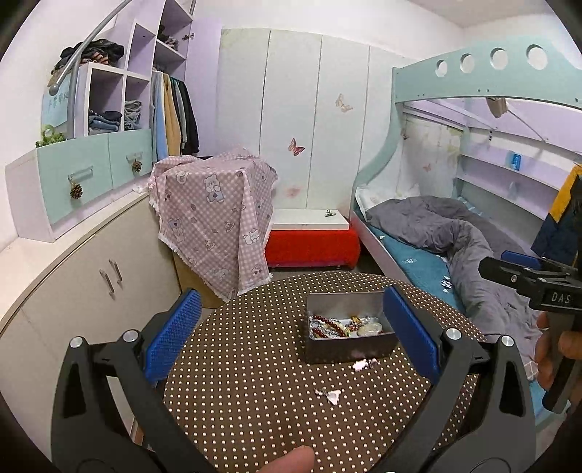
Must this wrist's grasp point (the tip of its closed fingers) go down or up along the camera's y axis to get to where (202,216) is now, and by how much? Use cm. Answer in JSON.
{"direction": "up", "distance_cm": 7.5}

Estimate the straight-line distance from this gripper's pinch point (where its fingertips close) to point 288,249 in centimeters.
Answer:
142.0

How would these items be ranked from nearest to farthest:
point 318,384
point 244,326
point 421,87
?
point 318,384 → point 244,326 → point 421,87

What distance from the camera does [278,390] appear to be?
24.3cm

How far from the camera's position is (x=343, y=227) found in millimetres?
1573

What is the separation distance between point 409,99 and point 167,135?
1.595 m

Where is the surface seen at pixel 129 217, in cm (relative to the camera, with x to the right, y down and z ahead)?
(-64.4, -2.9, 71.9)

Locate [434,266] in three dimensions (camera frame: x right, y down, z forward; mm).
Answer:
(759, 221, 1017)

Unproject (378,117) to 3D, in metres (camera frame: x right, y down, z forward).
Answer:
(0.692, -0.863, 1.557)

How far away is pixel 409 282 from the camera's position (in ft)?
3.167

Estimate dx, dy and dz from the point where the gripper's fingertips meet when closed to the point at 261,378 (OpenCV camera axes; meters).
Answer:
(-0.043, 0.181, 0.130)

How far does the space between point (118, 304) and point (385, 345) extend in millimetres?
840

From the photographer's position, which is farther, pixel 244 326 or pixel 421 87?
pixel 421 87

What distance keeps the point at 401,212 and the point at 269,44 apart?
5.159 ft

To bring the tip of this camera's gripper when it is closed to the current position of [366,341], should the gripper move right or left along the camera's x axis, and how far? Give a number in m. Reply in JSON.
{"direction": "right", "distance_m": 0.102}

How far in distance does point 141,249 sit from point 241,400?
32.79 inches

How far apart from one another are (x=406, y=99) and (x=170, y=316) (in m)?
1.789

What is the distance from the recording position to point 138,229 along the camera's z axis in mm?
782

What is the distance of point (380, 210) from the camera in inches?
58.92

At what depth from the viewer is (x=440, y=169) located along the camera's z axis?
174.6 centimetres

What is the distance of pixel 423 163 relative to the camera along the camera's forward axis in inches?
67.77

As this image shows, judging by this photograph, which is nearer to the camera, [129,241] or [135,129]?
[129,241]

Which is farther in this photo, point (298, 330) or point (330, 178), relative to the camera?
point (330, 178)

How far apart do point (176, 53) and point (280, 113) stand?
0.899 meters

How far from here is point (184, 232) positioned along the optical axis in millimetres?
1024

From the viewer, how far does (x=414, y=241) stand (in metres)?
1.196

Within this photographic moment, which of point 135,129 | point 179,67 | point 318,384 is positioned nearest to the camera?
point 318,384
